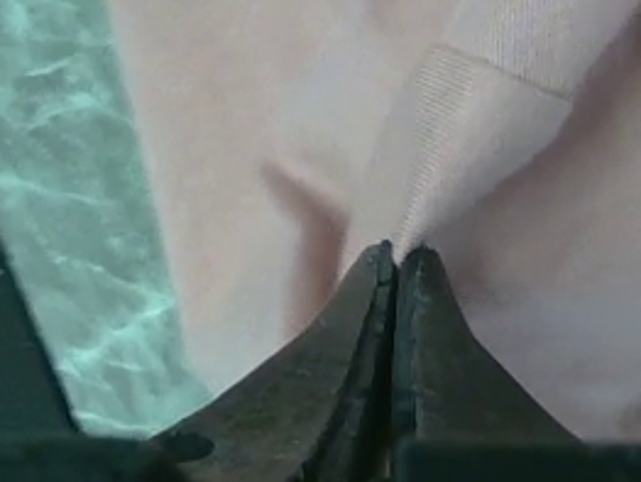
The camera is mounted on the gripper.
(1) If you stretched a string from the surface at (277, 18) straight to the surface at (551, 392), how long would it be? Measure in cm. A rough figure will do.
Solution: 12
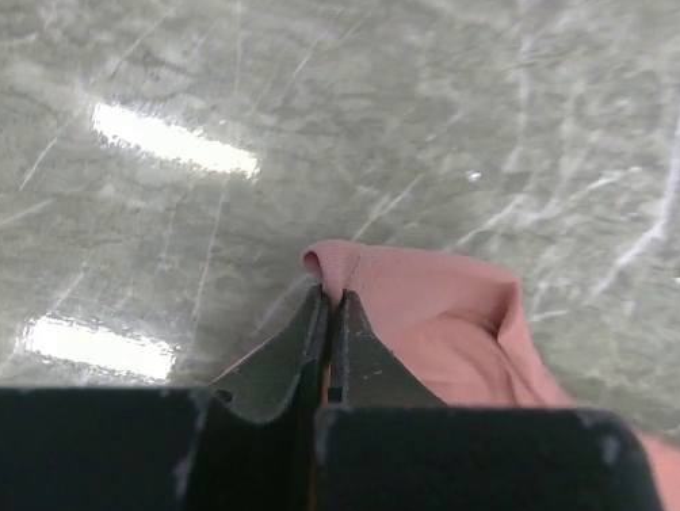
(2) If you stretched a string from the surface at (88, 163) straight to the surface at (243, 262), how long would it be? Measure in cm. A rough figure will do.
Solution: 9
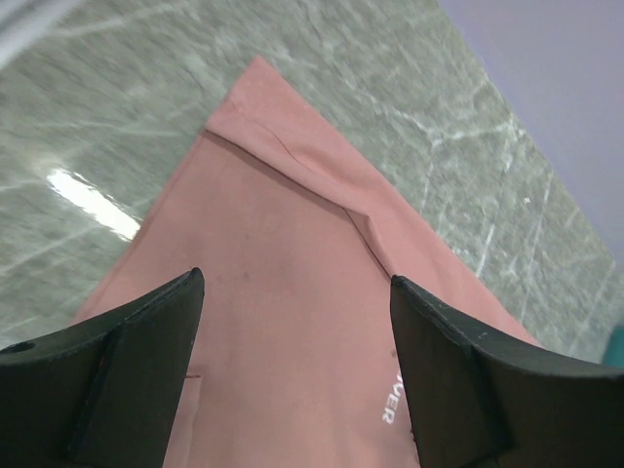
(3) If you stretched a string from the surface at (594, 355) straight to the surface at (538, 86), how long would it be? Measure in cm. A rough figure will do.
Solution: 44
